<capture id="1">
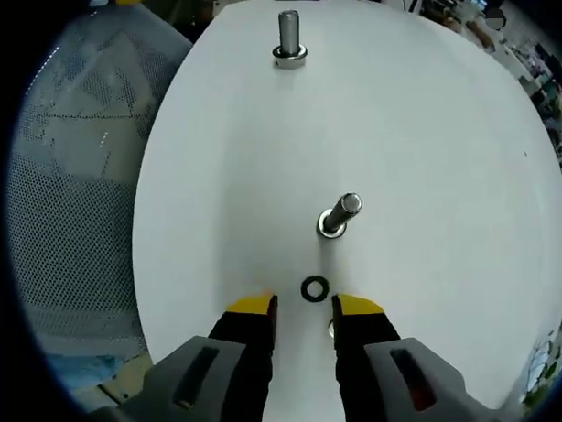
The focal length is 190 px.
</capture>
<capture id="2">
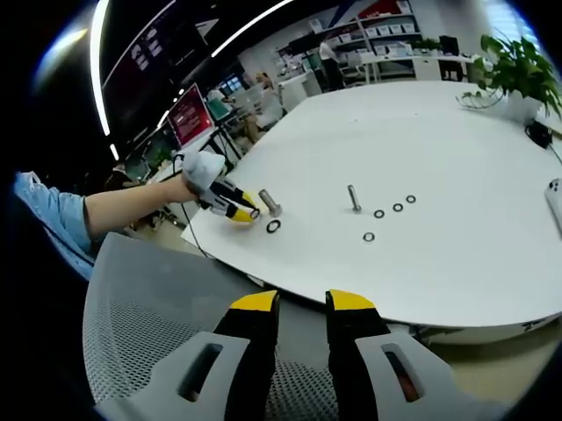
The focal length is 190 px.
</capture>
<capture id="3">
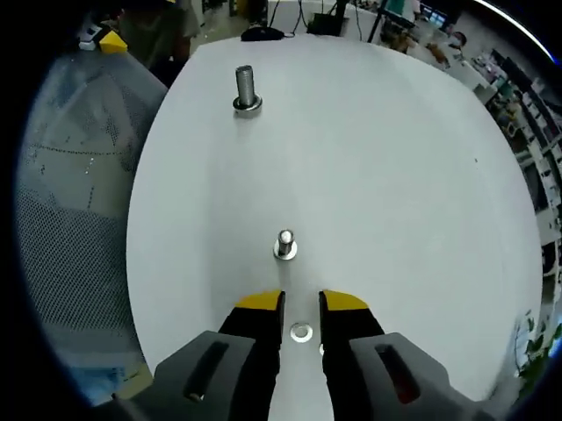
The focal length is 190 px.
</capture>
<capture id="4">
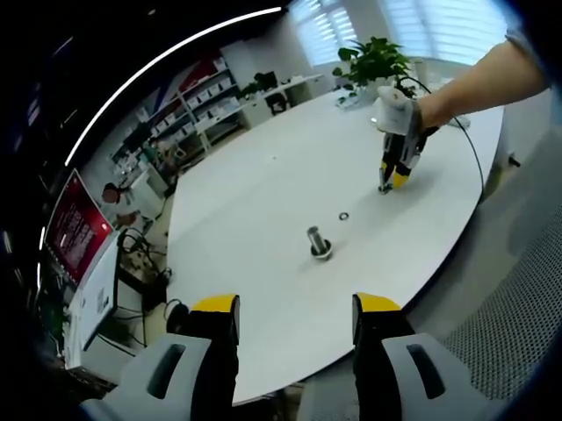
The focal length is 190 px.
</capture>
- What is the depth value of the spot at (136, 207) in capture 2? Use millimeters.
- The spot at (136, 207) in capture 2 has a depth from the camera of 288 millimeters.
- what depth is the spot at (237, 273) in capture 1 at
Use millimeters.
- The depth of the spot at (237, 273) in capture 1 is 136 millimeters.
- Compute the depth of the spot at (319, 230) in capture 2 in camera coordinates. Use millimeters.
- The image puts the spot at (319, 230) in capture 2 at a depth of 341 millimeters.
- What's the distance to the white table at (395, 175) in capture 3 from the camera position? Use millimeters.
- Seen from the camera, the white table at (395, 175) in capture 3 lies at a depth of 208 millimeters.
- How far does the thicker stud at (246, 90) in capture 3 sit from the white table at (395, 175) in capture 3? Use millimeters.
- The distance separating the white table at (395, 175) in capture 3 and the thicker stud at (246, 90) in capture 3 is roughly 210 millimeters.
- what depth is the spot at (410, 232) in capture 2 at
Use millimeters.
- Seen from the camera, the spot at (410, 232) in capture 2 lies at a depth of 253 millimeters.
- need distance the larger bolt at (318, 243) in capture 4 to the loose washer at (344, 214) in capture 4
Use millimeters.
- Measured in 3D, the distance from the larger bolt at (318, 243) in capture 4 to the loose washer at (344, 214) in capture 4 is 106 millimeters.
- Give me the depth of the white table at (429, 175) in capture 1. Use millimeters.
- The white table at (429, 175) in capture 1 lies at roughly 140 millimeters from the camera.
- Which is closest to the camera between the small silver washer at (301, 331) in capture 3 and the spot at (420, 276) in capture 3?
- Comparing how far the small silver washer at (301, 331) in capture 3 and the spot at (420, 276) in capture 3 are from the camera, the nearer is the small silver washer at (301, 331) in capture 3.
